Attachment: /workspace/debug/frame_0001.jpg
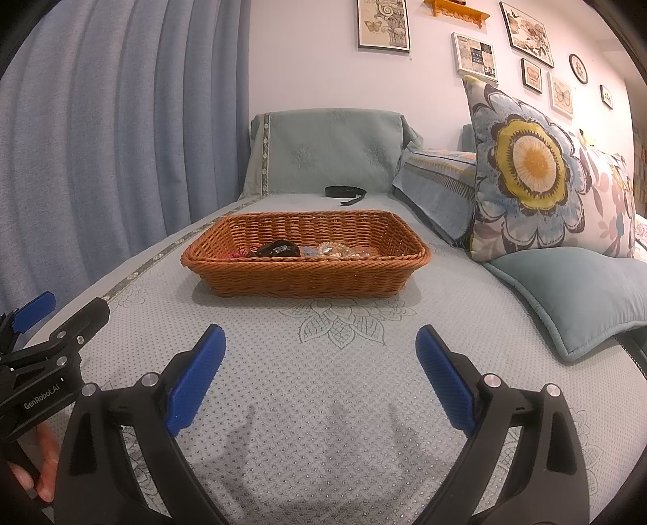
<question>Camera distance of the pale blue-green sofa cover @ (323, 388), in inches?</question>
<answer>Approximately 7.0 in.</answer>
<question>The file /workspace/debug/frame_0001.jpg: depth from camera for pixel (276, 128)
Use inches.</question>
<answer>Close to 44.9 in.</answer>
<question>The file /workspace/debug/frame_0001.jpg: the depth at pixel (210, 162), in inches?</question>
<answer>Depth: 35.2 in.</answer>
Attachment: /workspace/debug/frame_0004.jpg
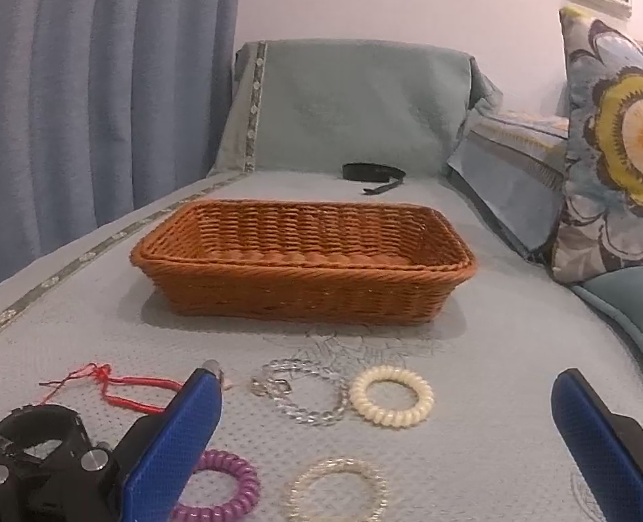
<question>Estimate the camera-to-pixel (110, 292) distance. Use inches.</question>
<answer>About 15.5 in from the camera.</answer>
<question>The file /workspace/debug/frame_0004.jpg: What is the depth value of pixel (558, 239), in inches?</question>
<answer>About 18.3 in from the camera.</answer>
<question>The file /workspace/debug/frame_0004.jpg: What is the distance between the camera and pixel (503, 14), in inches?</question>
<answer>About 46.4 in.</answer>
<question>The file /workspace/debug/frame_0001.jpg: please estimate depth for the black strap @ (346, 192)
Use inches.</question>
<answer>The camera is 41.8 in from the black strap @ (346, 192).</answer>
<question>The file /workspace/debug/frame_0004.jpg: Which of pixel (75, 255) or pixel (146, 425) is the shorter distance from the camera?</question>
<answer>It looks like pixel (146, 425) is nearer.</answer>
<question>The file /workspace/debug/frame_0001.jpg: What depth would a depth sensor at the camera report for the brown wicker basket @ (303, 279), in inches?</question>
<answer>It's about 10.7 in away.</answer>
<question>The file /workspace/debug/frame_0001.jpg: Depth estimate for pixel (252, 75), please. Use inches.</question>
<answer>Close to 44.6 in.</answer>
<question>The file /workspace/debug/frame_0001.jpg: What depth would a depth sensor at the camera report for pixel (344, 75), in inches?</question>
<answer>43.7 in from the camera.</answer>
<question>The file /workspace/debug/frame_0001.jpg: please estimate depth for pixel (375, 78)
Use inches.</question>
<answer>That's 43.3 in.</answer>
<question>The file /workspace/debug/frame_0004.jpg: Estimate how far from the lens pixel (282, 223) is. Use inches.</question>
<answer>I'd estimate 18.5 in.</answer>
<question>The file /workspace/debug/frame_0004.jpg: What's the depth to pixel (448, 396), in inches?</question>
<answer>10.1 in from the camera.</answer>
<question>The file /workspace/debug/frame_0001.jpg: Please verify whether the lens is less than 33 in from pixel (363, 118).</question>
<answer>No.</answer>
